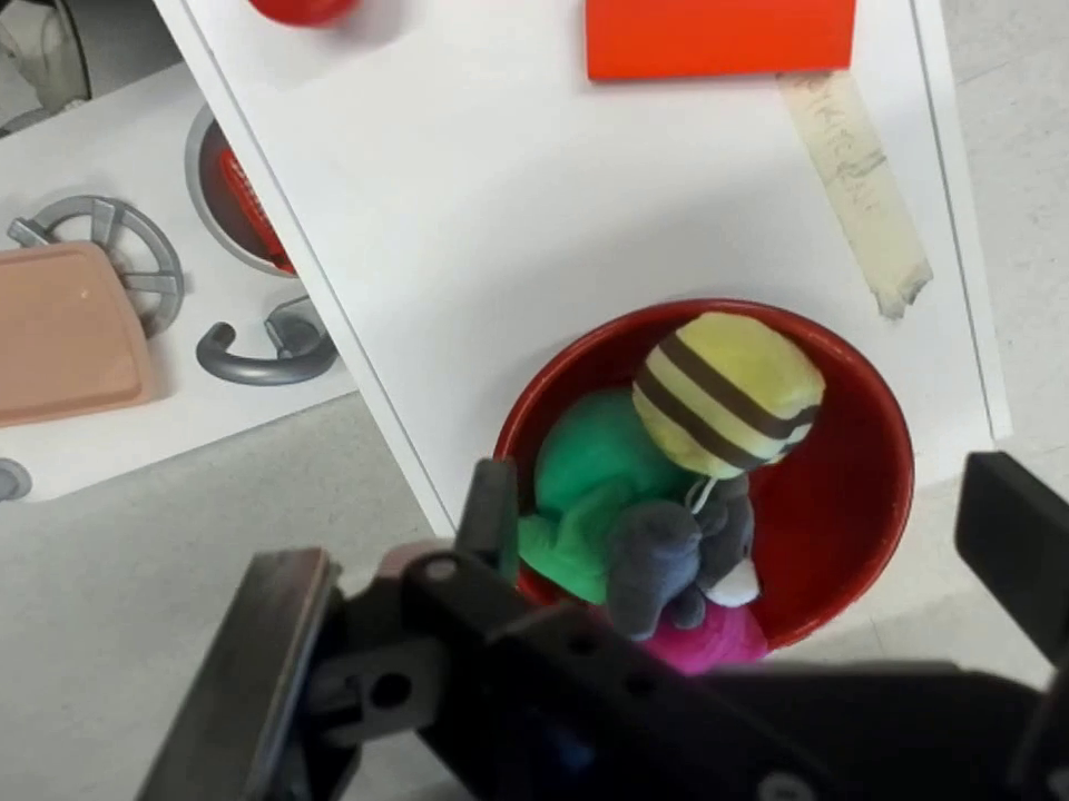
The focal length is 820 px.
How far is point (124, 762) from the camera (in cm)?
149.9
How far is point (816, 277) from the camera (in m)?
0.323
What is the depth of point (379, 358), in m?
0.336
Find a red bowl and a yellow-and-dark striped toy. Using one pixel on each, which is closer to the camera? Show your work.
Red bowl: pixel (831, 496), depth ≈ 33.8 cm
Yellow-and-dark striped toy: pixel (726, 379), depth ≈ 24.4 cm
Compare the depths: 24.4 < 33.8
Answer: yellow-and-dark striped toy
